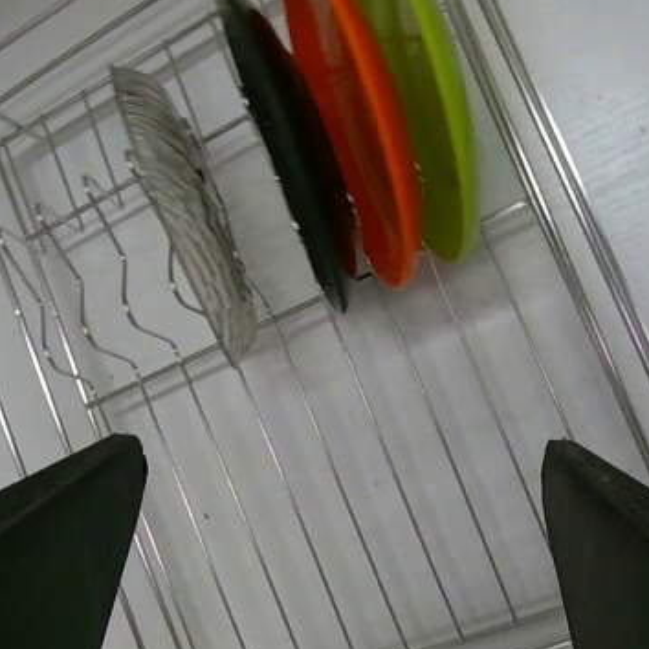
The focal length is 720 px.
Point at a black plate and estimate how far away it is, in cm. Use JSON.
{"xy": [283, 129], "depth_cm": 26.0}
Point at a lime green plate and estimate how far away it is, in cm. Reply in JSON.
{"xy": [424, 74], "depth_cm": 24.8}
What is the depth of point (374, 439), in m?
0.401
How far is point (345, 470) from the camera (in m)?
0.406
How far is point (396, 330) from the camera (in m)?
0.393
